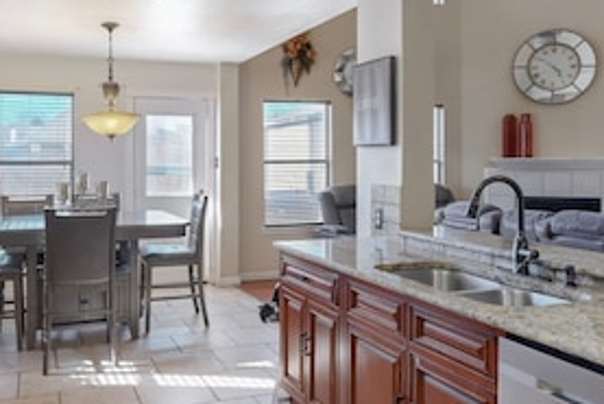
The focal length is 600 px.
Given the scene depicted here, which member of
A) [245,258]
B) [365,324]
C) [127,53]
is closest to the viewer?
[365,324]

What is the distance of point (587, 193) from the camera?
24.2 feet

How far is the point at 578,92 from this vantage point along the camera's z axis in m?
7.58

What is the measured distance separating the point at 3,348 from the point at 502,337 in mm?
3601

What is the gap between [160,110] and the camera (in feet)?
20.0

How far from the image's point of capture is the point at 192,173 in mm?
6346

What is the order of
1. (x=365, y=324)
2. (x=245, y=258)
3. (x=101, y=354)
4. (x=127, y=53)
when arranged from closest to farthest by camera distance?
(x=365, y=324)
(x=101, y=354)
(x=127, y=53)
(x=245, y=258)

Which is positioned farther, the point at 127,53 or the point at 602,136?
the point at 602,136

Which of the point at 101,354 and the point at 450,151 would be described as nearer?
the point at 101,354

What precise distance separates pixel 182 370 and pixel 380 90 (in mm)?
2128

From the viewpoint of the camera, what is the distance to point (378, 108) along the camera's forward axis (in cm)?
333

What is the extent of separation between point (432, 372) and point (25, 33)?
4.06 m

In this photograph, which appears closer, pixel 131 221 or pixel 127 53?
pixel 131 221

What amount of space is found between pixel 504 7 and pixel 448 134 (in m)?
1.76

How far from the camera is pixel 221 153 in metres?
6.20

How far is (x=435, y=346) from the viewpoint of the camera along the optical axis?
6.97 ft

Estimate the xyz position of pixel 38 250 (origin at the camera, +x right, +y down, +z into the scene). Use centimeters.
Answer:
(-187, 33, 409)

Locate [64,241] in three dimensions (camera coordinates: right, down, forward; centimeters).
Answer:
(-155, 25, 377)

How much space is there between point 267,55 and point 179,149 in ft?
4.84

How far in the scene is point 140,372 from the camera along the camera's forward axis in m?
3.79

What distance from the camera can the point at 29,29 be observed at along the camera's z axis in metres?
4.38

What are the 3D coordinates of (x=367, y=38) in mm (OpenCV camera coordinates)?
(359, -952, 3465)

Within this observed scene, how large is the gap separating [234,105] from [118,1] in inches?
106
